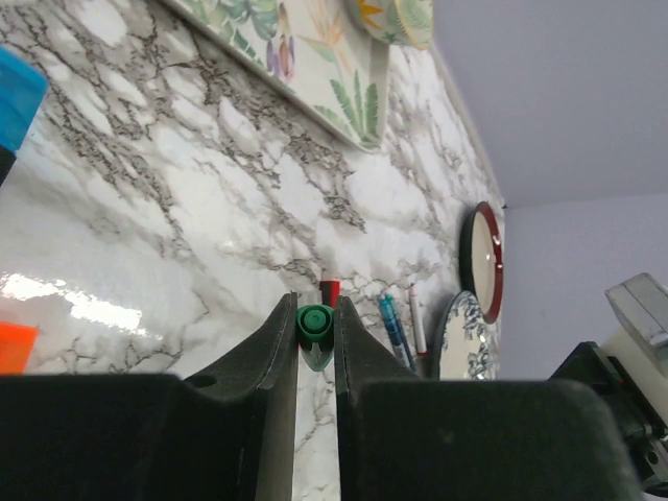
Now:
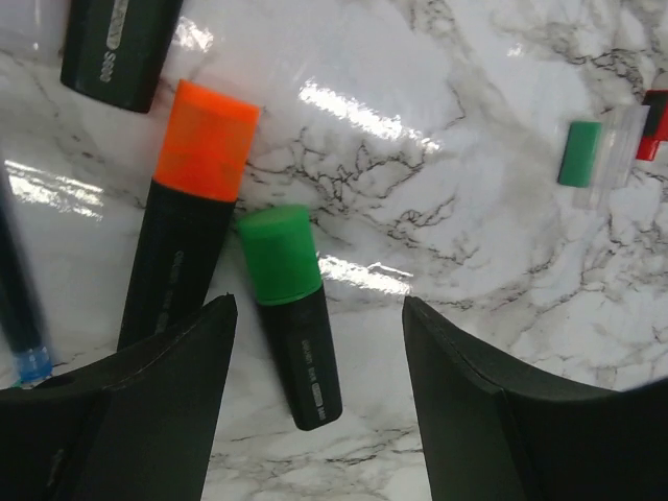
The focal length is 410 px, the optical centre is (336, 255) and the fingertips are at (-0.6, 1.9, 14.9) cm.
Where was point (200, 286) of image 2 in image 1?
out of view
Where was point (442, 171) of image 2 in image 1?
[197, 354]
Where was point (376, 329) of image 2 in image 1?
out of view
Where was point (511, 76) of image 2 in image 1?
[235, 281]
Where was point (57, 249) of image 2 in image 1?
out of view
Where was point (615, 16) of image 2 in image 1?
[290, 241]
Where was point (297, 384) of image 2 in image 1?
out of view
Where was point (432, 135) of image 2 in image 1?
[186, 328]
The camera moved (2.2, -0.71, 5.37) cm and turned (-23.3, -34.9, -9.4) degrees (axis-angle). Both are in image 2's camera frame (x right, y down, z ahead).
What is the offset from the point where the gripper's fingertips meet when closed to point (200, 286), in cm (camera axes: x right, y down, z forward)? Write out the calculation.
Same point in image 1: out of view, so can't triangulate
Estimated depth ≈ 14.7 cm
Right of the camera = (x − centre x) × depth ÷ focal length = (200 − 336) × 14.7 ÷ 410 = -4.9 cm
Down from the camera = (y − centre y) × depth ÷ focal length = (286 − 255) × 14.7 ÷ 410 = 1.1 cm
Offset = (right, down, depth) − fingertips = (-4.9, 1.1, 14.7) − (-0.6, 1.9, 14.9) = (-4.3, -0.8, -0.2) cm
Between the fingers? maybe
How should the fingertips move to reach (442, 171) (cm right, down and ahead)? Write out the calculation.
Same point in image 1: (197, 354)
Lens distortion: small, but the shift is too small to rely on once the turn is undone
Estimated depth ≈ 17.7 cm
Right of the camera = (x − centre x) × depth ÷ focal length = (442 − 336) × 17.7 ÷ 410 = 4.6 cm
Down from the camera = (y − centre y) × depth ÷ focal length = (171 − 255) × 17.7 ÷ 410 = -3.6 cm
Offset = (right, down, depth) − fingertips = (4.6, -3.6, 17.7) − (-0.6, 1.9, 14.9) = (5.2, -5.5, 2.8) cm
Between the fingers? no
